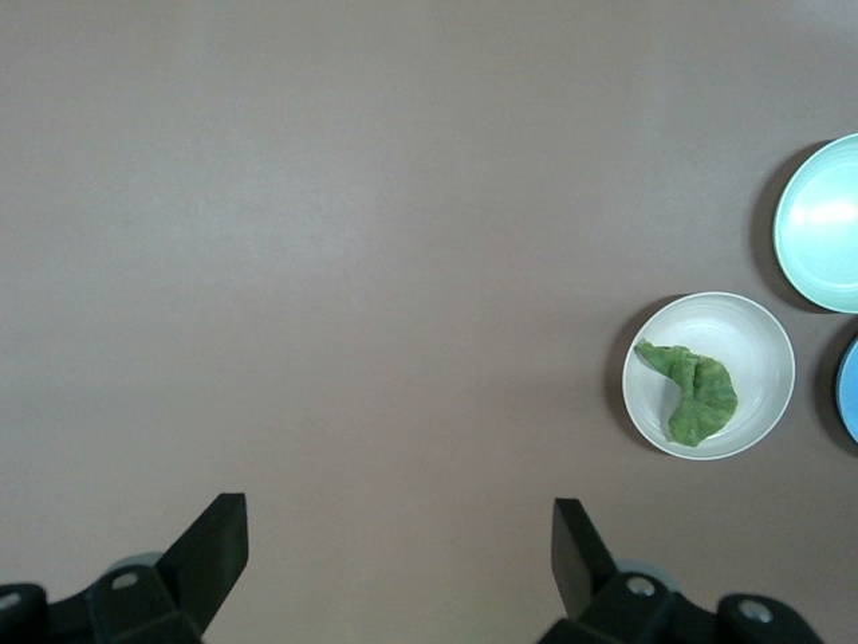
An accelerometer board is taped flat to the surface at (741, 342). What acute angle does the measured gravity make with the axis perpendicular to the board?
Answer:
11 degrees
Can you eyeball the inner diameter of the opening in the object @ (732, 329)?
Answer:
18.4 centimetres
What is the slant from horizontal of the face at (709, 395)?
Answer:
12 degrees
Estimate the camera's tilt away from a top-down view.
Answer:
7 degrees
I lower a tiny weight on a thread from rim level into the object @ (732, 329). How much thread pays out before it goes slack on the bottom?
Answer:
1.7 centimetres
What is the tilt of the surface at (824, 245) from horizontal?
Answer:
3 degrees
